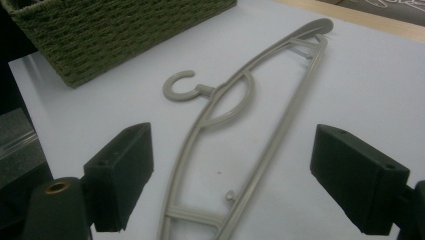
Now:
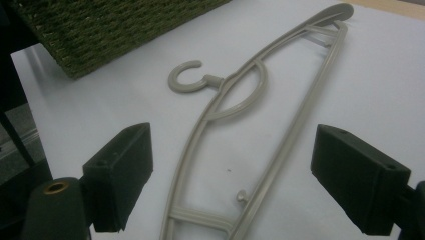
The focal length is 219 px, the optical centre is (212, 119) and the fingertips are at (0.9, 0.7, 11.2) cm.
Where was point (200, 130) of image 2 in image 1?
[193, 136]
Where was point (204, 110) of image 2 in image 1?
[197, 117]
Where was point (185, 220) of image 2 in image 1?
[180, 218]
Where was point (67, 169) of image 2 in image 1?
[67, 171]
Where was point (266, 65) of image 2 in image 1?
[253, 75]
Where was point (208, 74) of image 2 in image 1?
[201, 84]
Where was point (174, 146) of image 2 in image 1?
[170, 151]
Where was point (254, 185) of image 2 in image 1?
[241, 186]
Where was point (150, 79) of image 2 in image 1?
[146, 88]
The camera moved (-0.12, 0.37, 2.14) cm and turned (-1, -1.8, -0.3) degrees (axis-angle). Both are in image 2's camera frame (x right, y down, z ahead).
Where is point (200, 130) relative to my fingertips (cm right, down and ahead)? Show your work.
In image 1: (193, 136)
Lens distortion: small
With the camera's turn undone = (193, 136) rotated by (1, 1.8, 0.3) degrees = (200, 132)
Disparity in y = 132 - 130 = 2 px, too small to triangulate
Depth by eye ≈ 23.4 cm
Right of the camera = (x - centre x) · depth / focal length = (200 - 212) · 23.4 / 219 = -1.3 cm
Down from the camera = (y - centre y) · depth / focal length = (130 - 119) · 23.4 / 219 = 1.2 cm
Offset = (right, down, depth) - fingertips = (-1.3, 1.2, 23.4) - (0.9, 0.7, 11.2) = (-2.2, 0.5, 12.2) cm
Between the fingers? no
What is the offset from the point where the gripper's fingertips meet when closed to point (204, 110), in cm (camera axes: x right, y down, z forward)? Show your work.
In image 1: (197, 117)
Lens distortion: small
With the camera's turn undone = (197, 117) rotated by (1, 1.8, 0.3) degrees = (204, 113)
Disparity in y = 113 - 110 = 3 px, too small to triangulate
Depth by eye ≈ 24.7 cm
Right of the camera = (x - centre x) · depth / focal length = (204 - 212) · 24.7 / 219 = -0.9 cm
Down from the camera = (y - centre y) · depth / focal length = (110 - 119) · 24.7 / 219 = -1.0 cm
Offset = (right, down, depth) - fingertips = (-0.9, -1.0, 24.7) - (0.9, 0.7, 11.2) = (-1.8, -1.7, 13.5) cm
Between the fingers? no
